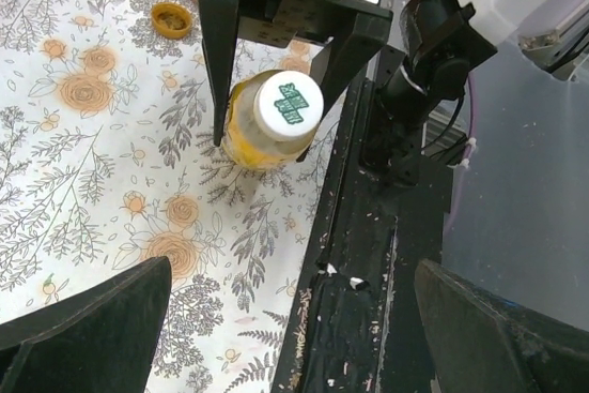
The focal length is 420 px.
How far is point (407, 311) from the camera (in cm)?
38.9
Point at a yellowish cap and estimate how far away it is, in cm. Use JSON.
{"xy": [171, 20], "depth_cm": 44.2}
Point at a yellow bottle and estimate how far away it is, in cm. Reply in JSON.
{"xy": [276, 106], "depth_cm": 18.3}
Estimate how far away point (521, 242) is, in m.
0.48
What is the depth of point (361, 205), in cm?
42.9
